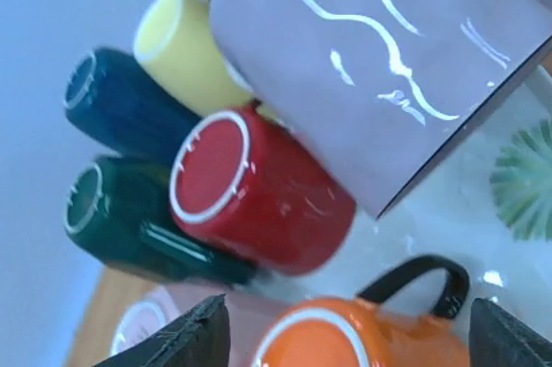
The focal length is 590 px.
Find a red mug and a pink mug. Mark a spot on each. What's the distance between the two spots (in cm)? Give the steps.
Red mug: pixel (261, 204), depth ~ 32.6 cm
Pink mug: pixel (253, 311), depth ~ 30.4 cm
Gap across the image ~ 5.7 cm
Depth gap = 32.6 - 30.4 = 2.2 cm
Distance = sqrt(gap across the image**2 + depth gap**2) = sqrt(5.7**2 + 2.2**2) = 6.1 cm
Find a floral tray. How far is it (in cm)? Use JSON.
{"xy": [531, 207], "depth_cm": 30.4}
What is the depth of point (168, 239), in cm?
36.6
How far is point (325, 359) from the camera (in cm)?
24.1
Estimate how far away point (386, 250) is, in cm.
35.3
